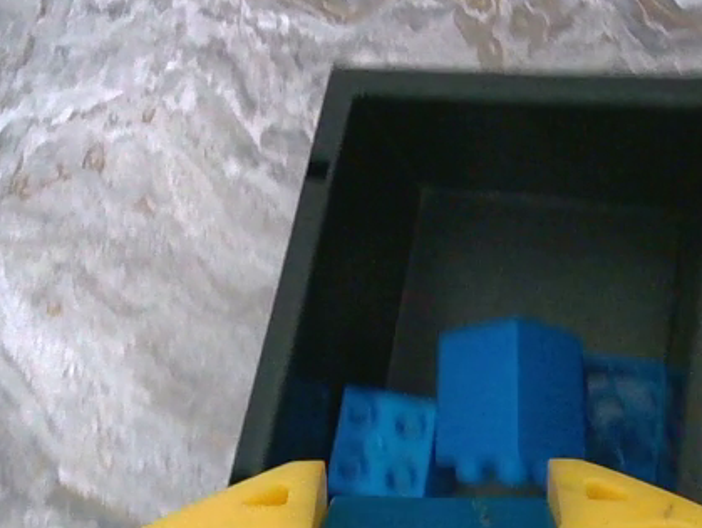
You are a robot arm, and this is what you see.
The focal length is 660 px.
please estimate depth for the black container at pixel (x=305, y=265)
18.6 cm.
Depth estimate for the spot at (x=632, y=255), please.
22.5 cm.
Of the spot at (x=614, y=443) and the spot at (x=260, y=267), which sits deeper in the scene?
The spot at (x=260, y=267).
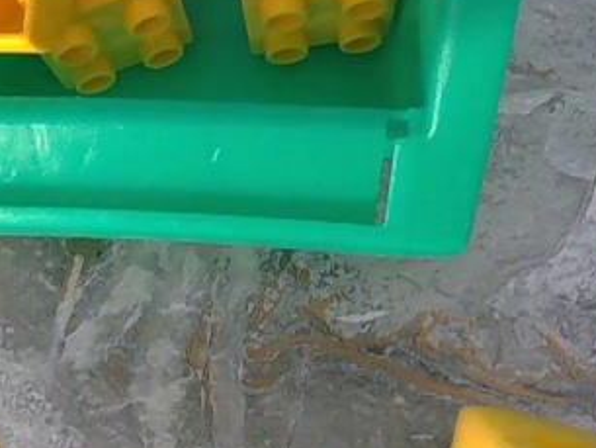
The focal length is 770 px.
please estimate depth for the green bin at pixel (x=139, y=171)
13.1 cm.
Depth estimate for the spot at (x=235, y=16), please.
17.3 cm.
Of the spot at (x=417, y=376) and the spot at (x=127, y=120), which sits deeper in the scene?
The spot at (x=417, y=376).
